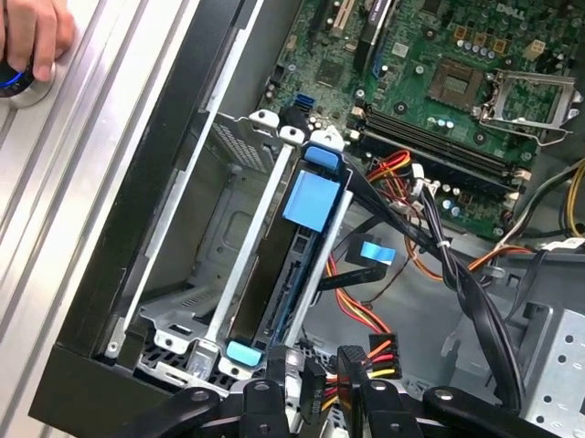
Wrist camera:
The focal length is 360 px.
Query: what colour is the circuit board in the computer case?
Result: green
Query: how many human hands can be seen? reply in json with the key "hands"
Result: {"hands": 1}
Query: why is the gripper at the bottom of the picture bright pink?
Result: it's not pink, it's black
Query: closer one? pixel (239, 407) / the spot near (17, 88)
Result: pixel (239, 407)
